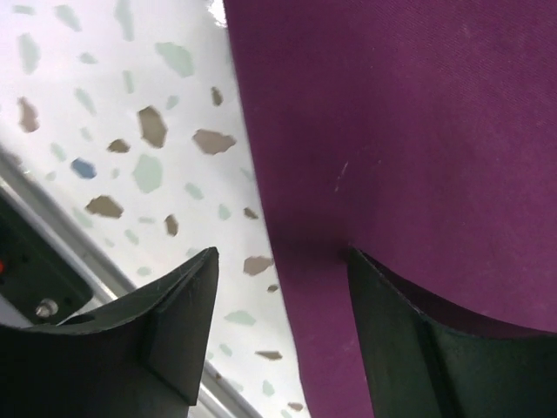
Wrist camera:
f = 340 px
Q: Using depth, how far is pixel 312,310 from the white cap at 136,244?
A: I can't spot any white cap.
Q: Find the cloth. Give the pixel, then the depth in cm.
A: 409,131, 14.4 centimeters
